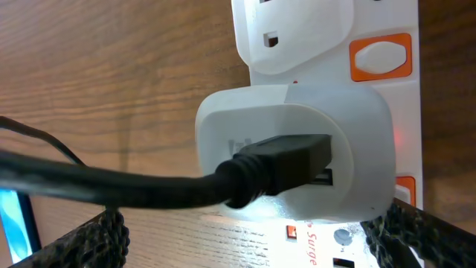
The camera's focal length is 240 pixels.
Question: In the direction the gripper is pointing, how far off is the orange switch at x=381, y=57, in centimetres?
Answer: 1.9 cm

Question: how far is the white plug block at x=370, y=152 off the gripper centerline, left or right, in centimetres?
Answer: Right 3.7 cm

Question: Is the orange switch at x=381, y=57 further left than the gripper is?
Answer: No

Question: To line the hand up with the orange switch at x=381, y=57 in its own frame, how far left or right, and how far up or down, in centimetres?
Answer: Right 5.3 cm / up 6.0 cm

